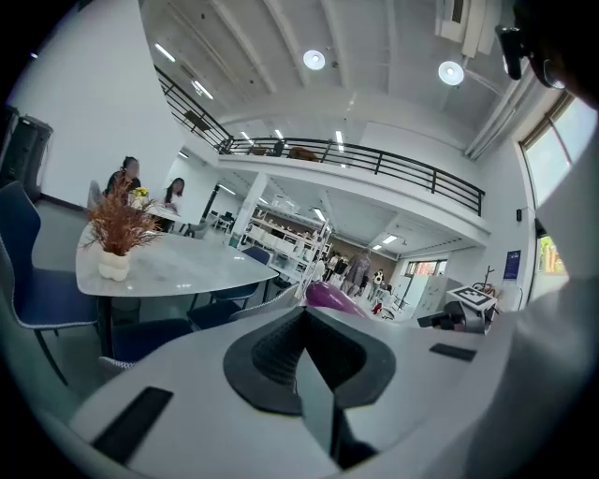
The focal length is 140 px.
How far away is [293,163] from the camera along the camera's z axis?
10.535 ft

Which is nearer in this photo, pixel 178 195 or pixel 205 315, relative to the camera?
pixel 205 315

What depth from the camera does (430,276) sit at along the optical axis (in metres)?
3.05

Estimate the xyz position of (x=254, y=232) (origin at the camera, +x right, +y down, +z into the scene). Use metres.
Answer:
(-1.193, -0.152, 3.422)

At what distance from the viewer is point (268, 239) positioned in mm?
3248

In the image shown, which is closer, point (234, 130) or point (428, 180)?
point (428, 180)

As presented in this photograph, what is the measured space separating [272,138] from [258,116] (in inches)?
87.44

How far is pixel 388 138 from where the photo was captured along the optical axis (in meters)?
2.93

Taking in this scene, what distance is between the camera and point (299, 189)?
4.73 meters

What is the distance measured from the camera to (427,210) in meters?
2.19

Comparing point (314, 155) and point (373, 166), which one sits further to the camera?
point (314, 155)

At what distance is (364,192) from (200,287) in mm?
2934

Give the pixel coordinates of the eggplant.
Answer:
[330, 296]

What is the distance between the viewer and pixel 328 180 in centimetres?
292.5

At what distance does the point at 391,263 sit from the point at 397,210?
13.338 ft

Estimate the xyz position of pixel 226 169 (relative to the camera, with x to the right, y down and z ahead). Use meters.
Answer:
(-2.743, -2.520, 4.542)

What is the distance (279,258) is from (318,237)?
1.05 meters

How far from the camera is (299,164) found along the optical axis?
3.15 m
